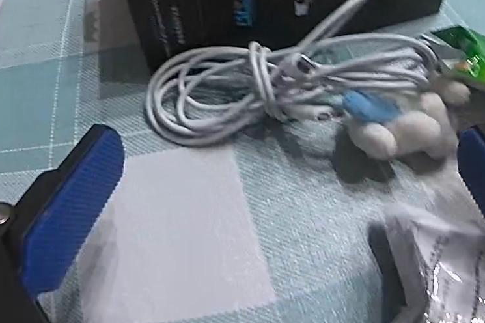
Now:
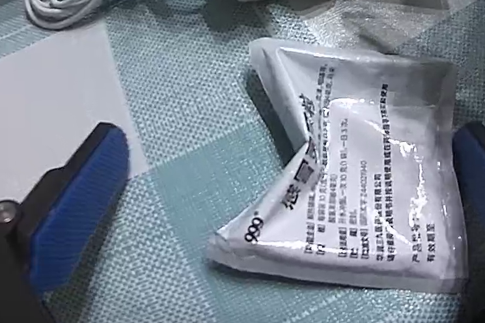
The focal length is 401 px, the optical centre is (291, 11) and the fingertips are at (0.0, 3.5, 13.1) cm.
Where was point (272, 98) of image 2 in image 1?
[397, 258]
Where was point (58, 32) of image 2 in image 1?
[183, 148]
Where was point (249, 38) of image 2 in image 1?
[374, 193]
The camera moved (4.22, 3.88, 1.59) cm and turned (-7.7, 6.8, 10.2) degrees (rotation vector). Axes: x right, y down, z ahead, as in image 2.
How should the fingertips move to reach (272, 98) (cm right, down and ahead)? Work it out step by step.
Same point in image 1: (397, 258)
Lens distortion: too large to triangulate
Depth ≈ 11.9 cm
Right of the camera = (x − centre x) × depth ÷ focal length = (272 − 291) × 11.9 ÷ 401 = -0.6 cm
Down from the camera = (y − centre y) × depth ÷ focal length = (98 − 11) × 11.9 ÷ 401 = 2.6 cm
From the fingertips = (right, down, depth) − fingertips = (-0.6, 2.6, 11.9) − (0.0, 3.5, 13.1) = (-0.6, -0.9, -1.2) cm
Would closing now pinch that exact spot? maybe
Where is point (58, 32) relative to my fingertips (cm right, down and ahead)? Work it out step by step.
Same point in image 1: (183, 148)
Lens distortion: too large to triangulate
Depth ≈ 15.2 cm
Right of the camera ≈ -10.1 cm
Down from the camera ≈ 0.9 cm
From the fingertips = (right, down, depth) − fingertips = (-10.1, 0.9, 15.2) − (0.0, 3.5, 13.1) = (-10.1, -2.6, 2.1) cm
Would closing now pinch that exact spot? no
